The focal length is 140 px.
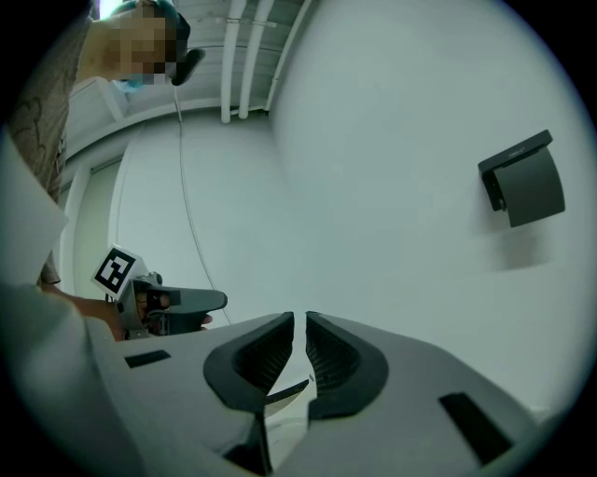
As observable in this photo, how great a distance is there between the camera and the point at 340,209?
670mm

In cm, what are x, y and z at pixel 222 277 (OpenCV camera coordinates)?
(-49.9, 25.6, 83.6)

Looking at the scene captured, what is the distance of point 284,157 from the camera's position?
1.180 m

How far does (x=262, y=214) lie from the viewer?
1.044 meters

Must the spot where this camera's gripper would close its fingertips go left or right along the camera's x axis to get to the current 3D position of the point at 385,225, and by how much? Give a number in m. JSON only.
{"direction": "right", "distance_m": 0.320}

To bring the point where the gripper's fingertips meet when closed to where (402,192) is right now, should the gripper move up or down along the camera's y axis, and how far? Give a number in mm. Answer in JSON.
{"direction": "up", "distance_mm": 197}

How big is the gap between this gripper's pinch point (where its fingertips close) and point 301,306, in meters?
0.979

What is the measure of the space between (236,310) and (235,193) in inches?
33.30

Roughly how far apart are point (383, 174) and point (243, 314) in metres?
1.052

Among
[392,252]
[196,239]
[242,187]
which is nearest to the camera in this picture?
[392,252]

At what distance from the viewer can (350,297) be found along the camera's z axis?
0.721m

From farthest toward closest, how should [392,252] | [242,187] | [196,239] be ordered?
[242,187] → [196,239] → [392,252]

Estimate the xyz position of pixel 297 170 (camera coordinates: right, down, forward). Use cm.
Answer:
(-1.4, -51.6, 100.5)

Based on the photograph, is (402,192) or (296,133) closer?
(402,192)

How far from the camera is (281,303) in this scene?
36.61 inches

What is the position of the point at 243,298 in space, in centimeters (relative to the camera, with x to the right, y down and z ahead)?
(-36.2, 39.9, 85.0)

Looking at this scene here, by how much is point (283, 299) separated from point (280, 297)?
0.081 feet

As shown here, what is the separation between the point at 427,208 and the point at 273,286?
93.1 cm

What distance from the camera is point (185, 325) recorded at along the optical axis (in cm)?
13.8

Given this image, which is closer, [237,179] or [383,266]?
[383,266]

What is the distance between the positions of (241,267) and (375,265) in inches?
31.36

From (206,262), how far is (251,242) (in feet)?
1.082

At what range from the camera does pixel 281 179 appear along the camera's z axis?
1.186 m

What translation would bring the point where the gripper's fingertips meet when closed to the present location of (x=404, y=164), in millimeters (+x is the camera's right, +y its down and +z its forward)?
(328, -278, 235)

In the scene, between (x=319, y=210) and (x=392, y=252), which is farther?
(x=319, y=210)

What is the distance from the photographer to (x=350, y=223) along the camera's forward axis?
63.2 centimetres

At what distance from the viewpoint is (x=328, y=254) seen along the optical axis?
847 mm
